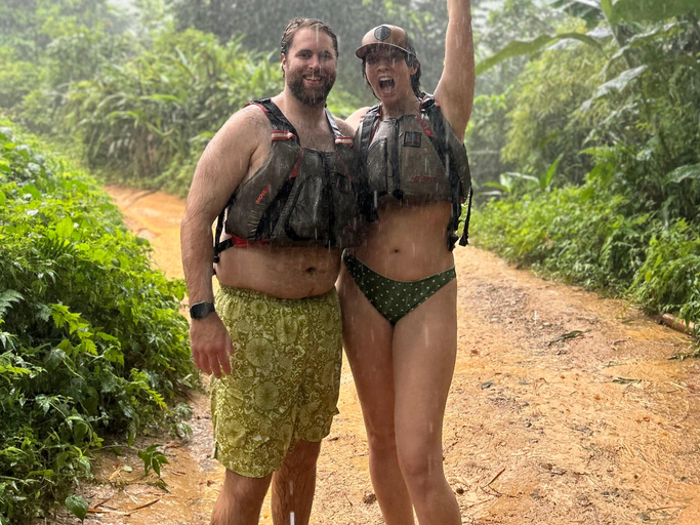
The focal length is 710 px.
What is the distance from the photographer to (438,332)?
2.69 m

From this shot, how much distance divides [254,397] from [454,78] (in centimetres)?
143

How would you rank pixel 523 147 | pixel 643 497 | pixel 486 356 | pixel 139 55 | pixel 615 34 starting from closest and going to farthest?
pixel 643 497, pixel 486 356, pixel 615 34, pixel 523 147, pixel 139 55

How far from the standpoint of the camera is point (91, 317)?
4.09 meters

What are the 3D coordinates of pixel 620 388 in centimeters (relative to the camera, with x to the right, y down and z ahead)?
(186, 86, 493)

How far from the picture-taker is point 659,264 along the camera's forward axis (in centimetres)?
627

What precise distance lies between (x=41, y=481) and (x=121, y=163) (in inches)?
456

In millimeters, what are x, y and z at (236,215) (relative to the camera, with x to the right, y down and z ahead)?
(-412, -169, 2563)

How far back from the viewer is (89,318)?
4063 mm

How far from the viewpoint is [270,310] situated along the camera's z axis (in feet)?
8.67

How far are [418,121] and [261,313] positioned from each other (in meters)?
0.94

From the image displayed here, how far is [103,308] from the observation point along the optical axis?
163 inches

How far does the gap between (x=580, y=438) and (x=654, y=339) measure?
5.89ft

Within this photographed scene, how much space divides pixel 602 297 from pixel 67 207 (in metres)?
4.85

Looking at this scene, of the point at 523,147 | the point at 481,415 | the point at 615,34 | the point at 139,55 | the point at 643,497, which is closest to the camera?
the point at 643,497

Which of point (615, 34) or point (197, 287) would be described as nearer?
point (197, 287)

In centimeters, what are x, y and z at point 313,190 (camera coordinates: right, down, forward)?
(-13, -26, 256)

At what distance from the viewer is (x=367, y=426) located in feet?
9.50

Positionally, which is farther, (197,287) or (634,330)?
(634,330)

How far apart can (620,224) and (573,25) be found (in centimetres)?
634

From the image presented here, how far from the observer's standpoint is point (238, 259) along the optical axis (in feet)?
8.68

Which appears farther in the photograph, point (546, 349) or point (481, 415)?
point (546, 349)

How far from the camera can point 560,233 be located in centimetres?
798
